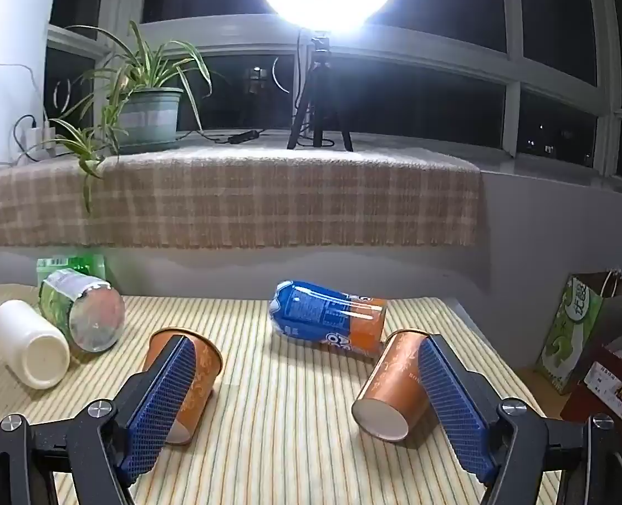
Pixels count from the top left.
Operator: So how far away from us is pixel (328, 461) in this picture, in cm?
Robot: 23.4 cm
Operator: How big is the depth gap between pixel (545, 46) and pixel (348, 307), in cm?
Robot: 72.0 cm
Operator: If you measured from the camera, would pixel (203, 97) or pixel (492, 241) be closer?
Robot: Pixel (492, 241)
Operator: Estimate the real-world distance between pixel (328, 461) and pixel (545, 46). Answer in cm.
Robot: 174.9 cm
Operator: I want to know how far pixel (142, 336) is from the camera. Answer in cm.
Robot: 36.9 cm
